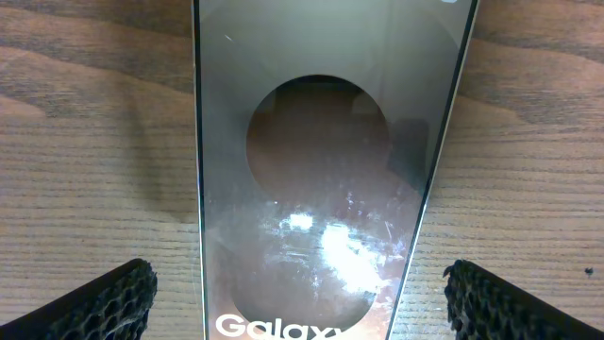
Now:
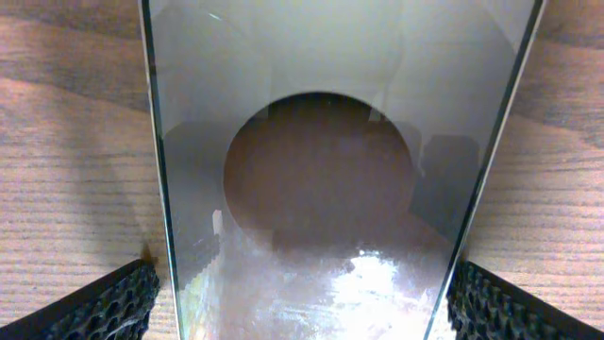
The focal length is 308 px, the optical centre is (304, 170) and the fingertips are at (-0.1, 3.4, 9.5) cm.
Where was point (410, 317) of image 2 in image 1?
[389, 258]
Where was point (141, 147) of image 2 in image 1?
[180, 120]
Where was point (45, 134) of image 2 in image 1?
[106, 109]
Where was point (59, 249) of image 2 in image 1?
[106, 206]
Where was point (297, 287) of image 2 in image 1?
[300, 233]
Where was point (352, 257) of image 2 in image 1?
[344, 207]
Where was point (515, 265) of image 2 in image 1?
[475, 221]
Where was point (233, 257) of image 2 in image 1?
[250, 208]
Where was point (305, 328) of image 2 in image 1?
[306, 270]
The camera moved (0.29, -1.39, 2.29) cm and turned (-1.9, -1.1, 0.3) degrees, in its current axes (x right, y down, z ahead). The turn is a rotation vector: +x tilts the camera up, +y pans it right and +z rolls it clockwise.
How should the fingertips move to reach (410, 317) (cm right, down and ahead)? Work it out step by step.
In image 1: (389, 258)
Lens distortion: small
With the camera's turn undone = (389, 258) rotated by (1.9, 1.1, -0.3) degrees = (395, 247)
Parallax in y = 247 − 317 = -70 px
Pixels from centre = 247 − 170 = 77 px
Depth = (focal length × move down − pixels from centre × move ahead) / parallax = (308 × (-1.39) − 77 × 2.29) / (-70) = (-428.12 − 176.33) / (-70) = -604.45 / (-70) = 8.6 cm
Right of the camera = (x − centre x) × depth / focal length = (410 − 304) × 8.6 / 308 = 3.0 cm
Down from the camera = (y − centre y) × depth / focal length = (317 − 170) × 8.6 / 308 = 4.1 cm
Offset = (right, down, depth) − fingertips = (3.0, 4.1, 8.6) − (-0.1, 3.4, 9.5) = (3.1, 0.7, -0.9) cm
If I closed now, would that point be between the fingertips? maybe
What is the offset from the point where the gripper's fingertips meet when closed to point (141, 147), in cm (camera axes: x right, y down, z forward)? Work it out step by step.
In image 1: (180, 120)
Lens distortion: small
With the camera's turn undone = (180, 120) rotated by (1.9, 1.1, -0.3) degrees = (186, 111)
Parallax in x = 186 − 141 = 45 px
Pixels from centre = 186 − 304 = -118 px
Depth = (focal length × move right − pixels from centre × move ahead) / parallax = (308 × 0.29 − (-118) × 2.29) / 45 = (89.32 − (-270.22)) / 45 = 359.54 / 45 = 8.0 cm
Right of the camera = (x − centre x) × depth / focal length = (141 − 304) × 8.0 / 308 = -4.2 cm
Down from the camera = (y − centre y) × depth / focal length = (147 − 170) × 8.0 / 308 = -0.6 cm
Offset = (right, down, depth) − fingertips = (-4.2, -0.6, 8.0) − (-0.1, 3.4, 9.5) = (-4.1, -4.0, -1.5) cm
If I closed now, would that point be between the fingertips? no
